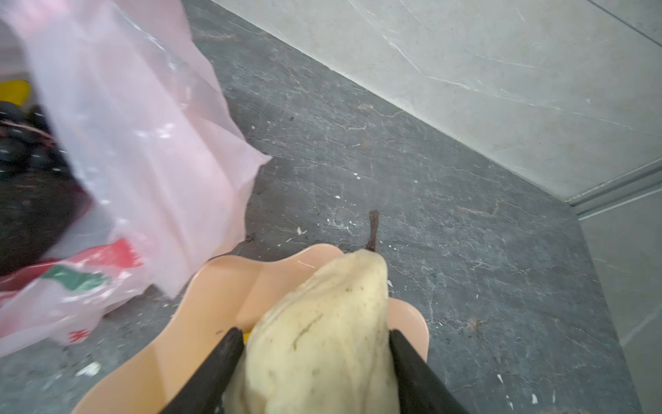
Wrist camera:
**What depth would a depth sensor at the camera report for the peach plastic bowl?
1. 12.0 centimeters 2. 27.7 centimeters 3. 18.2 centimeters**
3. 18.2 centimeters

